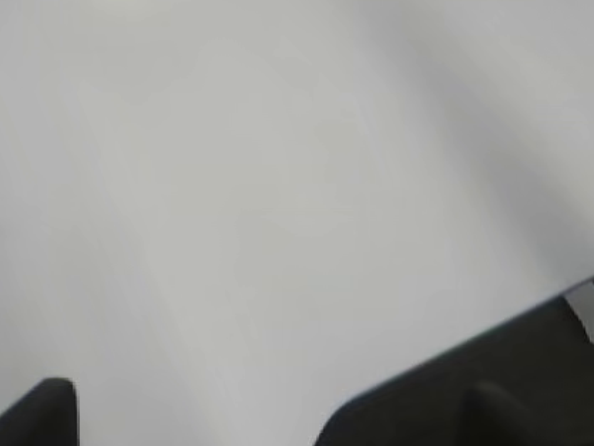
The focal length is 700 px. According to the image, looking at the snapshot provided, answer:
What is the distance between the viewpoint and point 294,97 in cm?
40.1

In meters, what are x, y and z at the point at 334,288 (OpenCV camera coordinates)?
(0.018, 0.033, 0.349)

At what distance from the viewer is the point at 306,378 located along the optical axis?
32.6cm

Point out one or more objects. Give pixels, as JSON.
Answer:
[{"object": "small white tag", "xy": [590, 314]}]

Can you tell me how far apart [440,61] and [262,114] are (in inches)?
4.60

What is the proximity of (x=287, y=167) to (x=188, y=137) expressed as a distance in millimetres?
56

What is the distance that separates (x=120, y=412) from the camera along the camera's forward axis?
30.7cm

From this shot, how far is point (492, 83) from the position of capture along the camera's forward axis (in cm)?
42.6

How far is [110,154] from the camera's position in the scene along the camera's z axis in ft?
1.204

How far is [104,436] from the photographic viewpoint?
30.1cm

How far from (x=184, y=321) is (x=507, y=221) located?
18.0cm

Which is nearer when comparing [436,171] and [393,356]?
[393,356]

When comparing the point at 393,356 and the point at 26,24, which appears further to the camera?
the point at 26,24

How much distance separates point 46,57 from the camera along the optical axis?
39.0 centimetres

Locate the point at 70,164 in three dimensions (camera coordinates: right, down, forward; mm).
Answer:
(-118, -30, 361)

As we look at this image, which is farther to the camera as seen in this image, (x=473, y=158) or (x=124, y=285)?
(x=473, y=158)

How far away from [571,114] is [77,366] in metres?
0.310

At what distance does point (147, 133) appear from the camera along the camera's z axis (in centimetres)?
37.6
